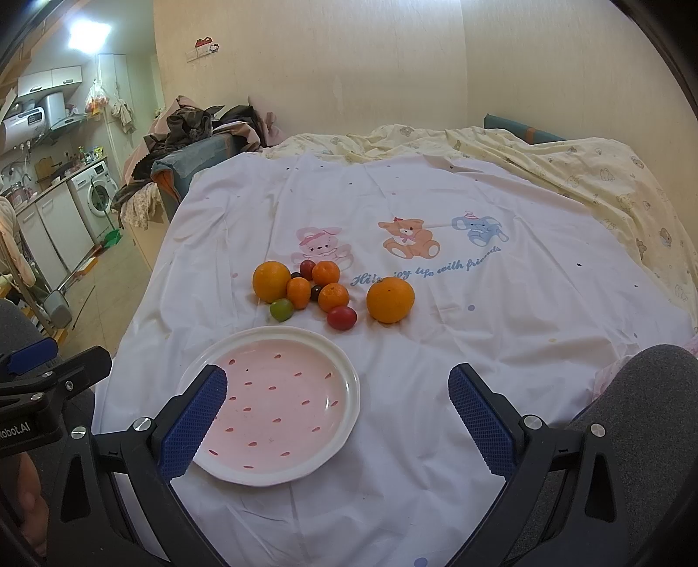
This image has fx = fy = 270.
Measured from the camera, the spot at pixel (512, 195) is 627 millimetres away.
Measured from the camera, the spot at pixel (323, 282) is 405 millimetres away.
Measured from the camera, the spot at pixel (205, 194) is 602 millimetres away.
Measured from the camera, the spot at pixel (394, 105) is 1440 millimetres away.
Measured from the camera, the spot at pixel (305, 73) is 1261 millimetres away.
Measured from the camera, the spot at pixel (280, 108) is 1356 millimetres away.
